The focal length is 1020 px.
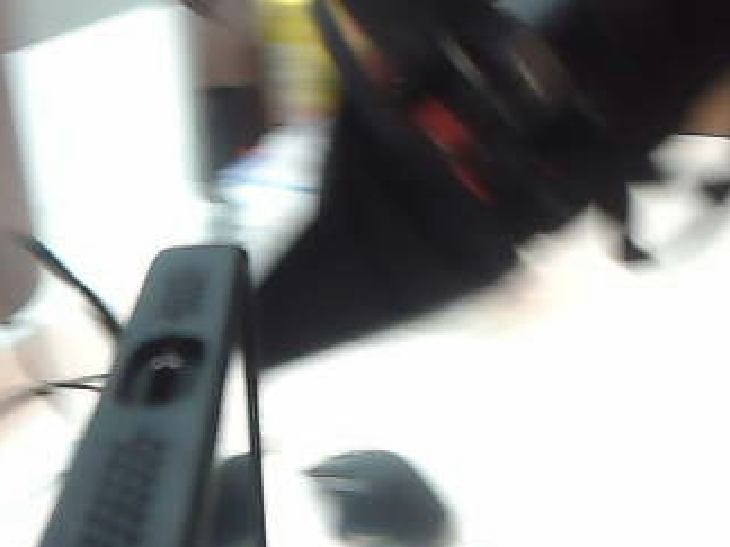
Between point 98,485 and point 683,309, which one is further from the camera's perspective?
point 683,309

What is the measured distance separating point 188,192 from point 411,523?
64.9 cm

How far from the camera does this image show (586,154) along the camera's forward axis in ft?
0.768

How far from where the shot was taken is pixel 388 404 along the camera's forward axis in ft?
2.671

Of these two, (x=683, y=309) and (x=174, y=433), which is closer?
(x=174, y=433)

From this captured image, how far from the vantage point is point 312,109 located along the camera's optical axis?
1099 millimetres

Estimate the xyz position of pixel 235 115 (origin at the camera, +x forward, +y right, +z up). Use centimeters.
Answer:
(103.8, -13.2, 16.0)

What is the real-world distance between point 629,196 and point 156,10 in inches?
74.95

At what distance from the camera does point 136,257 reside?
3.472 ft

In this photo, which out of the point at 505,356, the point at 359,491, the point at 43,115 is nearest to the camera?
the point at 359,491

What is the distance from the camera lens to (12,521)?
0.702 metres

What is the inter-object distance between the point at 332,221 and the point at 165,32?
1.721 meters

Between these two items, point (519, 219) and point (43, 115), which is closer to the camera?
point (519, 219)

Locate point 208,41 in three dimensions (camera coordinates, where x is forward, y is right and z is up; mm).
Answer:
(1043, -160, 236)

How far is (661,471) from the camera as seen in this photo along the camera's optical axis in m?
0.734

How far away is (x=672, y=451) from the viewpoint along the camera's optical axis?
0.752 meters

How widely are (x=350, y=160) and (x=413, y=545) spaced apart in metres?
0.469

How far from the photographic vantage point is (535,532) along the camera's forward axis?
2.230 ft

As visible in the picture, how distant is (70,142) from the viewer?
53.67 inches

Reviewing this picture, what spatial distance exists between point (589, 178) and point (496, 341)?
0.665m

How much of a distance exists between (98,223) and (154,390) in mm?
1097

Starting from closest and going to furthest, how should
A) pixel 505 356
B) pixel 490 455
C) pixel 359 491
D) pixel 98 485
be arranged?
pixel 98 485 → pixel 359 491 → pixel 490 455 → pixel 505 356

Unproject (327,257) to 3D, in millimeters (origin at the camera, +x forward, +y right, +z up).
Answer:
(232, -8, 4)
